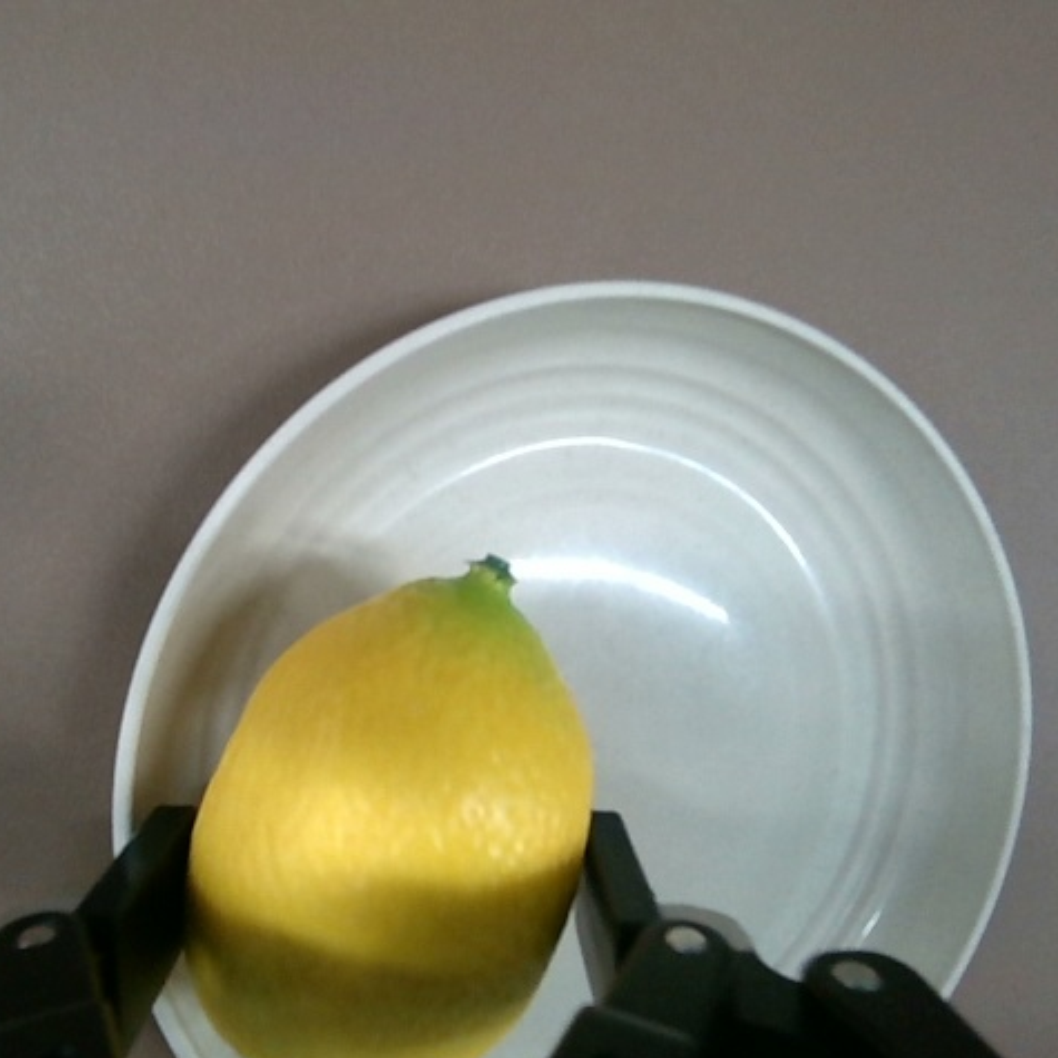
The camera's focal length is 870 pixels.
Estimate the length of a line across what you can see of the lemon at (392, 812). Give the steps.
Real size ≈ 6.3 cm
Endpoints: (199, 812), (589, 812)
Size in pixels = 589 − 199 = 390 px
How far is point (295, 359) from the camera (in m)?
0.175
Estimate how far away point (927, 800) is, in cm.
19.9
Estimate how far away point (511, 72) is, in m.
0.181
